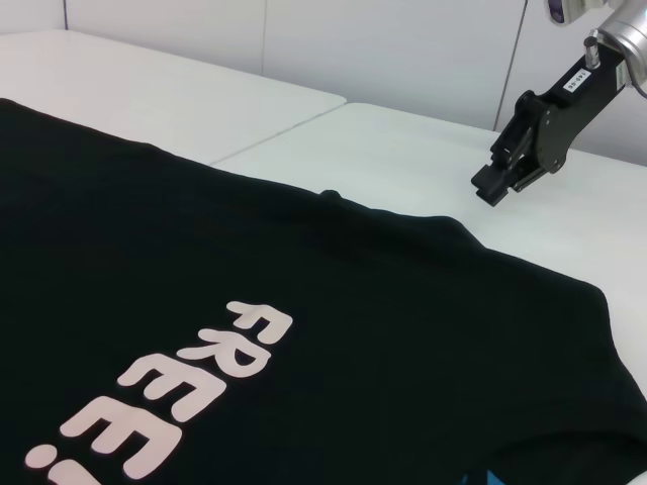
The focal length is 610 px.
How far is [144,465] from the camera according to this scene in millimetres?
280

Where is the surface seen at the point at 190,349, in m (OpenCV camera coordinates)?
(-0.072, 0.059, 0.355)

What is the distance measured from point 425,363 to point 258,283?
127mm

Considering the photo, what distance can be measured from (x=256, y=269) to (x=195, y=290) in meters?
0.050

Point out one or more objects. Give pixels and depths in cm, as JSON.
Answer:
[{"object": "shirt", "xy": [303, 302], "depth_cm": 40.9}]

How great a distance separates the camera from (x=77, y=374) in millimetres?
328

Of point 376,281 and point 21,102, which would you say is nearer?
point 376,281

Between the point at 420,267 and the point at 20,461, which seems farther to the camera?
the point at 420,267

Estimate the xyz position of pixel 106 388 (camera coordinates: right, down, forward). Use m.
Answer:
(-0.108, 0.074, 0.321)

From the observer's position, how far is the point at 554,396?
1.133 feet

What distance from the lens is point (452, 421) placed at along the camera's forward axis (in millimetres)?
324

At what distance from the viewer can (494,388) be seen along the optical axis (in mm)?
350

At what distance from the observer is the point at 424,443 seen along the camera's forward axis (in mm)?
309

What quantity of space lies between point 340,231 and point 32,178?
0.880ft

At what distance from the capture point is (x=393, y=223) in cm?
50.4

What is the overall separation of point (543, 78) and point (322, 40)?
314 mm

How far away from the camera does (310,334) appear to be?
0.379 meters

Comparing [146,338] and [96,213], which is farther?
[96,213]
